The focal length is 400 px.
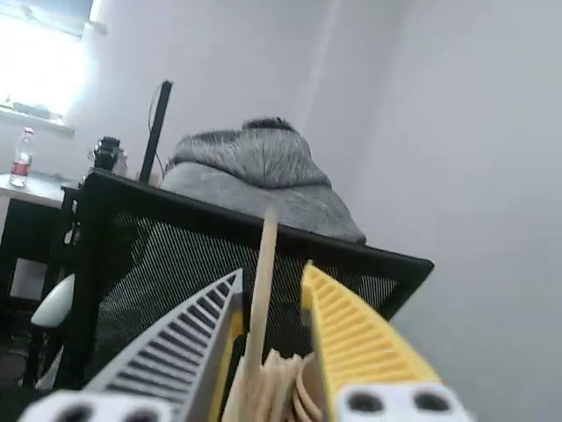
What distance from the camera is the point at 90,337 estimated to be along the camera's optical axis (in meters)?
0.537

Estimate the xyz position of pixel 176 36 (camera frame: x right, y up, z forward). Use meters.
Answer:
(-0.490, 0.882, 2.077)

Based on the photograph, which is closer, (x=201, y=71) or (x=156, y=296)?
(x=156, y=296)

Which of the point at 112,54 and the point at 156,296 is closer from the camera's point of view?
the point at 156,296

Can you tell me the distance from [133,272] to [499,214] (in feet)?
2.884

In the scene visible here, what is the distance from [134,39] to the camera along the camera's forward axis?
2.040 meters

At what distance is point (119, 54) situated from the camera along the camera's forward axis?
2035mm

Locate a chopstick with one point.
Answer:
[262,281]

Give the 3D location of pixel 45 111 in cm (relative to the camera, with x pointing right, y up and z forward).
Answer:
(-111.1, 46.8, 196.7)

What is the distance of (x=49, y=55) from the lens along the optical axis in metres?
1.970

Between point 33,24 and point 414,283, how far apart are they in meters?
2.146

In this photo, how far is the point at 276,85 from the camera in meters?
2.199

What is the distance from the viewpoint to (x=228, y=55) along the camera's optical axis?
7.012ft

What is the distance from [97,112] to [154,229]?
182.4 cm

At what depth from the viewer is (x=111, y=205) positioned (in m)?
0.450

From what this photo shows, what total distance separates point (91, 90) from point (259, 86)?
0.861 m

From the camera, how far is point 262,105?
219.1cm

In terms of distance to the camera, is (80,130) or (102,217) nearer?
(102,217)
